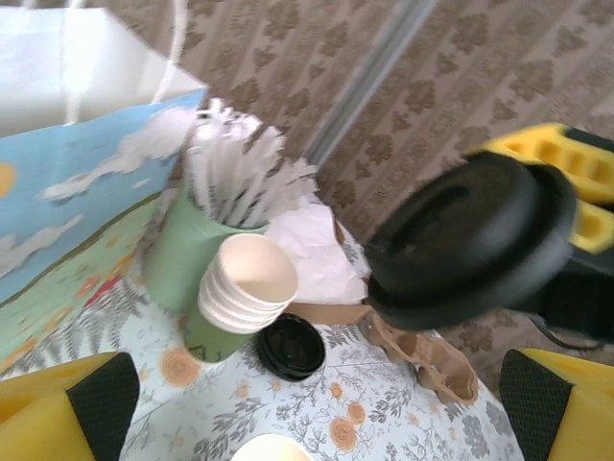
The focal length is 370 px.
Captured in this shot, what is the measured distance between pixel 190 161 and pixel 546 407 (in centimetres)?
32.7

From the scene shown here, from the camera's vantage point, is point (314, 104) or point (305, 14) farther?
point (314, 104)

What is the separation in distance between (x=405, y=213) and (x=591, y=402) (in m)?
0.117

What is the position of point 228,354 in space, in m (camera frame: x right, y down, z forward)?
(-0.091, 0.139, 0.418)

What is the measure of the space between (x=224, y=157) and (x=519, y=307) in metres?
0.294

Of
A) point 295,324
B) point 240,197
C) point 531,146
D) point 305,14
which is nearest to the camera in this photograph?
point 531,146

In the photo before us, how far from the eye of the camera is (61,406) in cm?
6.9

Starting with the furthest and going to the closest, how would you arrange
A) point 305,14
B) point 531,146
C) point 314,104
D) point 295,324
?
point 314,104, point 305,14, point 295,324, point 531,146

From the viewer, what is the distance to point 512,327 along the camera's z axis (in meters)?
0.717

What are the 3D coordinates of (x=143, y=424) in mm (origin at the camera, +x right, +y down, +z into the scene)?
(-163, 189, 361)

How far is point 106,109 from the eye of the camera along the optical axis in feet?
1.148

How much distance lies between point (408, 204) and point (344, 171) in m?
0.717

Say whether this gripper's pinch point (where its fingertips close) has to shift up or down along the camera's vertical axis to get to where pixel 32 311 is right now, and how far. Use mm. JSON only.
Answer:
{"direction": "down", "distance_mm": 30}

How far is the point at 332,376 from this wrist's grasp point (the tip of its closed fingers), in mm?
465

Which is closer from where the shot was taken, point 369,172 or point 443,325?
point 443,325

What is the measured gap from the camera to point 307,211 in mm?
686

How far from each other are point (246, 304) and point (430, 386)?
0.402m

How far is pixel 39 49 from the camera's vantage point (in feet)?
0.902

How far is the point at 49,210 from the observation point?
0.772 ft

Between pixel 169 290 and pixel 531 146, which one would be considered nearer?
pixel 531 146

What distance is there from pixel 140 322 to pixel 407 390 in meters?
0.409

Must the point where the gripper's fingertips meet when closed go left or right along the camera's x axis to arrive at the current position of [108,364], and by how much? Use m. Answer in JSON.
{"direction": "left", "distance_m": 0.047}

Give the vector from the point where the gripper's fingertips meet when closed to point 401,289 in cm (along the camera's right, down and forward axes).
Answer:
(3.2, -1.3, 4.3)

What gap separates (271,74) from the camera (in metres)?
0.622

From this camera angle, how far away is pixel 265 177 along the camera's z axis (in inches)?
16.53

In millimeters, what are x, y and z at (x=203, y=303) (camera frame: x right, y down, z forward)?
(-103, 70, 361)

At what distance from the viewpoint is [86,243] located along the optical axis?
1.016 feet
